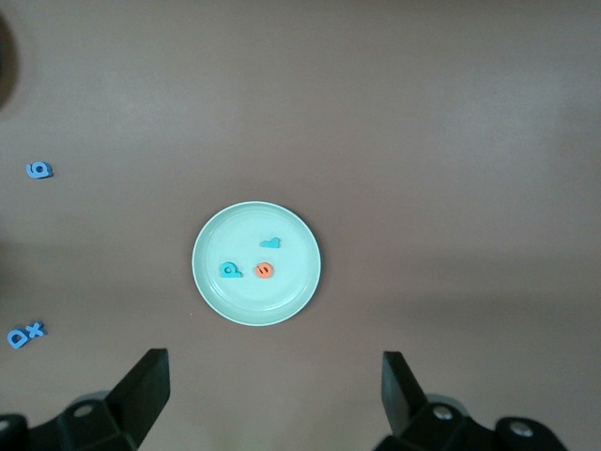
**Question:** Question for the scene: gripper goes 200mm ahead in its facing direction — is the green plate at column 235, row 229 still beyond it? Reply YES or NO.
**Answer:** YES

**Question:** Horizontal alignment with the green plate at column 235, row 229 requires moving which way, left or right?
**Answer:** It's left for the green plate at column 235, row 229.

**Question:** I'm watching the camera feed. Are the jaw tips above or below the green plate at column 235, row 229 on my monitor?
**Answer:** The jaw tips appear below the green plate at column 235, row 229 in the image.

